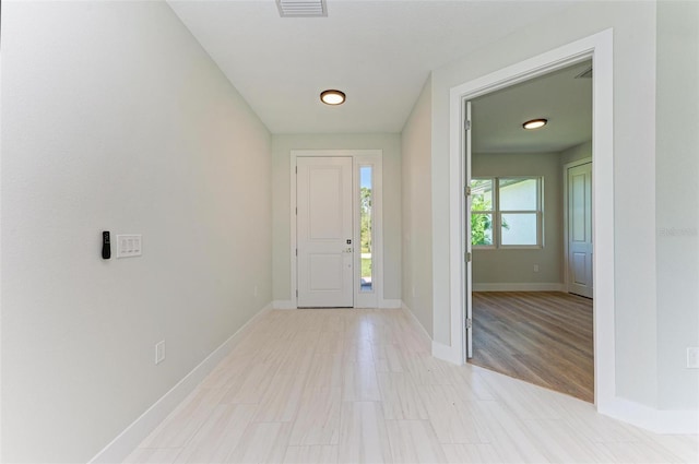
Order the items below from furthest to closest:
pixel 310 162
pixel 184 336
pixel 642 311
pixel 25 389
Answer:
pixel 310 162
pixel 184 336
pixel 642 311
pixel 25 389

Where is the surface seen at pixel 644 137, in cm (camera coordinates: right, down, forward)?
(157, -50, 166)

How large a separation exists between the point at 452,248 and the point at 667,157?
1332 millimetres

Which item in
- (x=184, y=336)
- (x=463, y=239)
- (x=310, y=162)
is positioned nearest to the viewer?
(x=184, y=336)

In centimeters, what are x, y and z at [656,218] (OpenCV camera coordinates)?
(161, -7, 164)

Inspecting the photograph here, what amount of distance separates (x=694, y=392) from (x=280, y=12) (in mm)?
3171

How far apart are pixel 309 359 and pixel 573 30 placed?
2.96 m

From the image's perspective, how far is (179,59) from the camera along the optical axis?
6.59 feet

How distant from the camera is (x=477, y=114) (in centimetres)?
383

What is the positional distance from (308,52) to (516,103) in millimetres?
2459

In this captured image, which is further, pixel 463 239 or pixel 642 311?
pixel 463 239

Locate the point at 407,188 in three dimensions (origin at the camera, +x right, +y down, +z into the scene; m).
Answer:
(0.72, -0.54, 3.86)

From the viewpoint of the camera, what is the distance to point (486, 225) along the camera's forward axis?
579 cm

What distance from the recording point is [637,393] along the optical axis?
1.71 meters

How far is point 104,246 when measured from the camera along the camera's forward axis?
1.39 meters

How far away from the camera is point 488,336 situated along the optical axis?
3.20m

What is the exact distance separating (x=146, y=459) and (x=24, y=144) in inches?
56.8

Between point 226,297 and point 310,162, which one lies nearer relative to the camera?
point 226,297

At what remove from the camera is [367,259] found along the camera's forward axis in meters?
4.41

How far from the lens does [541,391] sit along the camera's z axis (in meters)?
2.09

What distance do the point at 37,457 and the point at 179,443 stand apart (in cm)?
60

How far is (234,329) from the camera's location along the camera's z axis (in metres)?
2.94

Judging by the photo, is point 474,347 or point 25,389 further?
point 474,347
